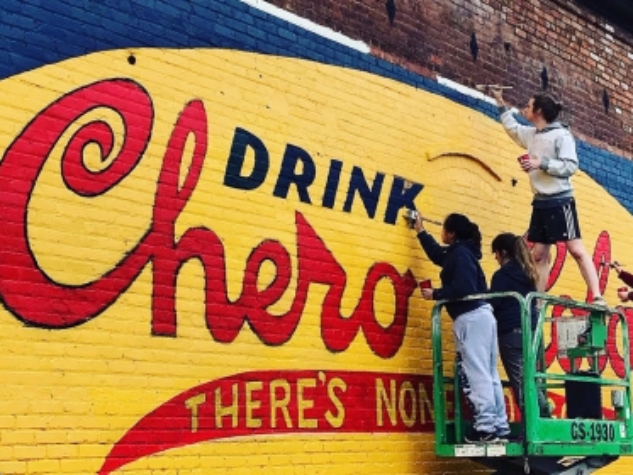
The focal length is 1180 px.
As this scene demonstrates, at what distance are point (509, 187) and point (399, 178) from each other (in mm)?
1597

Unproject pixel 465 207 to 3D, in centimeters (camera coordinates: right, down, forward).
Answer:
(118, -24, 933)

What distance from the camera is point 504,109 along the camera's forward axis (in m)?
10.0

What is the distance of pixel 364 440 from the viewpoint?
309 inches

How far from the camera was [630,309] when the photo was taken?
1091 centimetres

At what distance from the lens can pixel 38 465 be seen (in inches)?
232

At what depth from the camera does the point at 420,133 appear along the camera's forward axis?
897 centimetres

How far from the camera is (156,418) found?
6.54 meters

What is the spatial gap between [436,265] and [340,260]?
1.03 metres

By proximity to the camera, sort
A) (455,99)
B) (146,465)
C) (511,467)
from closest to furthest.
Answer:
(146,465)
(511,467)
(455,99)

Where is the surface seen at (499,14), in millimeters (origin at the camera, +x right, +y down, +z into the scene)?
(1583, -1927, 10183)

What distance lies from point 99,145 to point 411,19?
342 centimetres

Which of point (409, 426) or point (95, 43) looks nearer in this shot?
point (95, 43)

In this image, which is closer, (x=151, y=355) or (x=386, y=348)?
(x=151, y=355)

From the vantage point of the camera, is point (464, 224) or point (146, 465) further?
point (464, 224)

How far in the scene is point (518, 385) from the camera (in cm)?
801

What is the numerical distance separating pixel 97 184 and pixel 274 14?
6.65 ft

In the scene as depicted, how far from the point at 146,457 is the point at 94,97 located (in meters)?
2.01

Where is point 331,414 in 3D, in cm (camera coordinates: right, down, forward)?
(10, 115, 764)

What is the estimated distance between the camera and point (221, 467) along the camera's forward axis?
6813mm

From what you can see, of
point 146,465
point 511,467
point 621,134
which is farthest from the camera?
point 621,134

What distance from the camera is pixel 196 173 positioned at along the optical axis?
7.08 m

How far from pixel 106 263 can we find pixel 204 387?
38.0 inches
